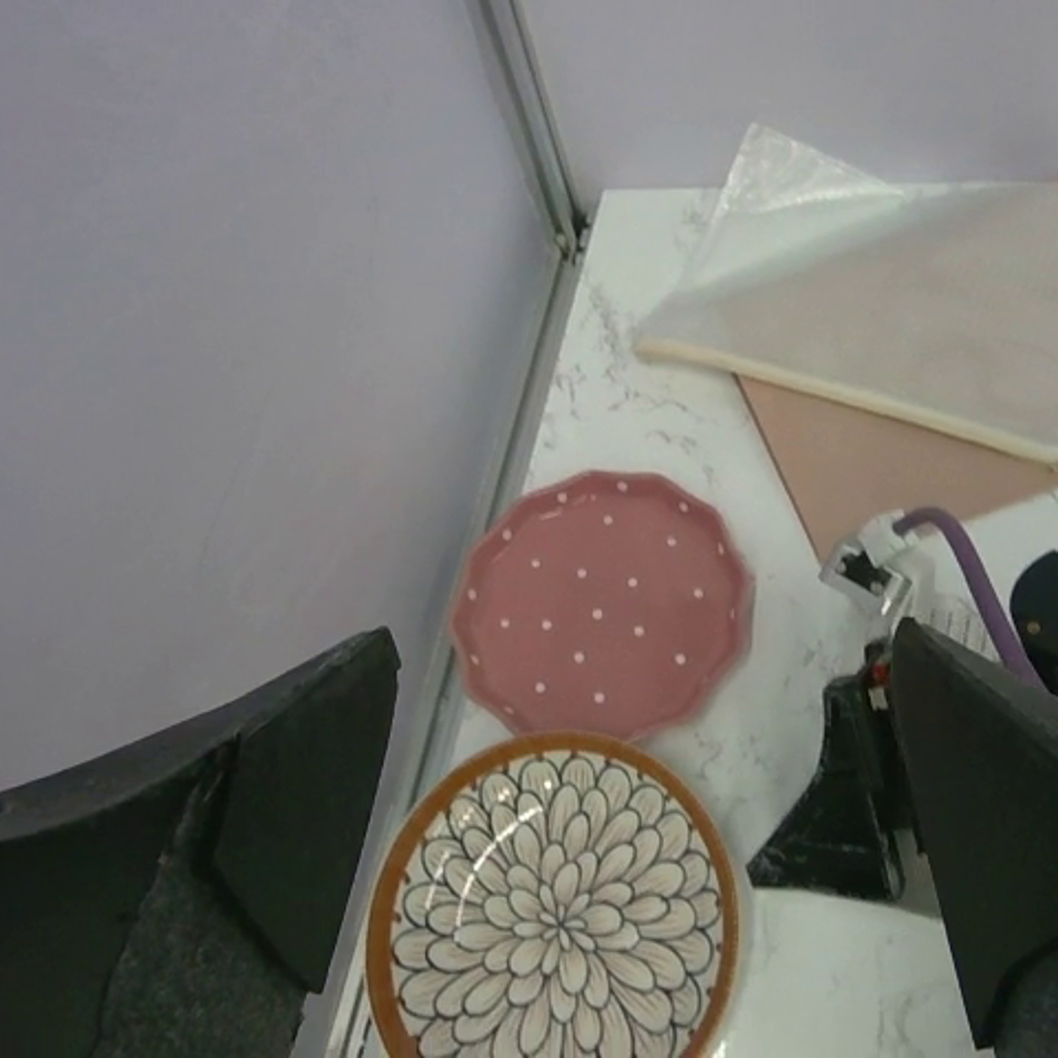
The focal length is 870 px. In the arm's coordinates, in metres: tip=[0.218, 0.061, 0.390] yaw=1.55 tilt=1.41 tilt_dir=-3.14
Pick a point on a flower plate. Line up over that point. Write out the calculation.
Flower plate: pixel (560, 904)
Going straight down, the gripper lands at: (769, 907)
Error right in the picture ≈ -0.117 m
Error up in the picture ≈ 0.004 m
Picture right, in the arm's axes = (cos(yaw), sin(yaw)) = (cos(1.55), sin(1.55)) = (0.021, 1.000)
Picture up, in the arm's axes = (-sin(yaw), cos(yaw)) = (-1.000, 0.021)
Move = error right · picture right + error up · picture up = -0.117 · (0.021, 1.000) + 0.004 · (-1.000, 0.021) = (-0.006, -0.117) m
Goal = tip + move = (0.218, 0.061) + (-0.006, -0.117) = (0.212, -0.056) m
Distance to move = √((-0.006)² + (-0.117)²) = 0.117 m
Lined up to begin with (within 0.02 m)? 0.117 ≥ 0.02, so no
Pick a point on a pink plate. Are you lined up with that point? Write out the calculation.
Pink plate: pixel (605, 600)
Going straight down, the gripper lands at: (769, 907)
Error right in the picture ≈ -0.093 m
Error up in the picture ≈ 0.188 m
Picture right, in the arm's axes = (cos(yaw), sin(yaw)) = (cos(1.55), sin(1.55)) = (0.021, 1.000)
Picture up, in the arm's axes = (-sin(yaw), cos(yaw)) = (-1.000, 0.021)
Move = error right · picture right + error up · picture up = -0.093 · (0.021, 1.000) + 0.188 · (-1.000, 0.021) = (-0.190, -0.089) m
Goal = tip + move = (0.218, 0.061) + (-0.190, -0.089) = (0.028, -0.028) m
Distance to move = √((-0.190)² + (-0.089)²) = 0.210 m
Lined up (within 0.02 m)? 0.210 ≥ 0.02, so no
